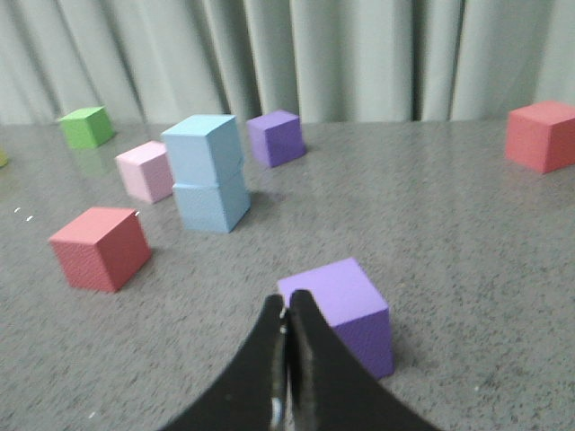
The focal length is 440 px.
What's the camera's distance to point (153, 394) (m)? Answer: I'd estimate 0.330 m.
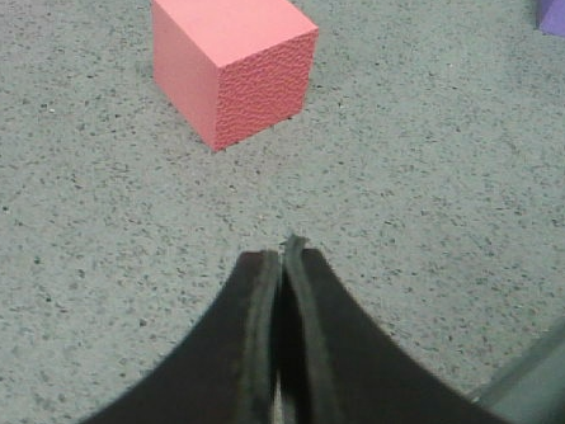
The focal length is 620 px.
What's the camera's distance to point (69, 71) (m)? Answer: I'd estimate 0.344 m.
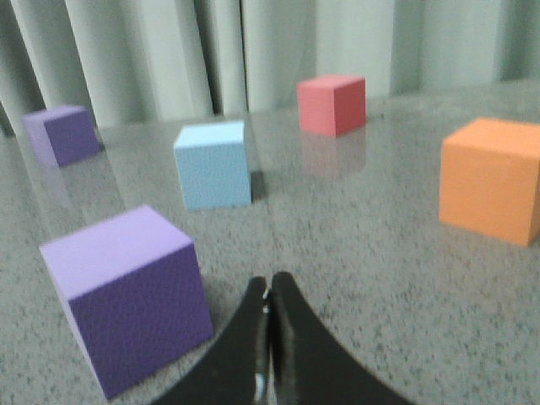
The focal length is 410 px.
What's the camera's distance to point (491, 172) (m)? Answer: I'd estimate 0.269 m.
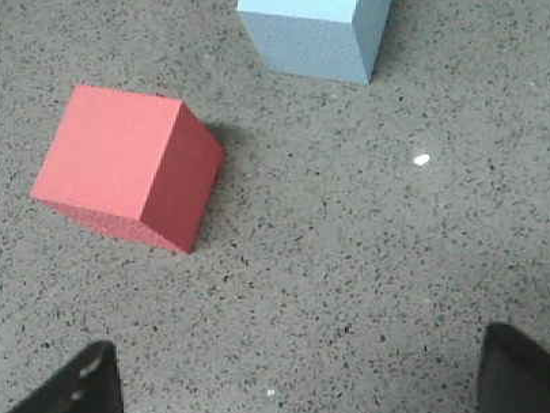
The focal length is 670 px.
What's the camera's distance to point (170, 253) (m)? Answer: I'd estimate 0.360 m.
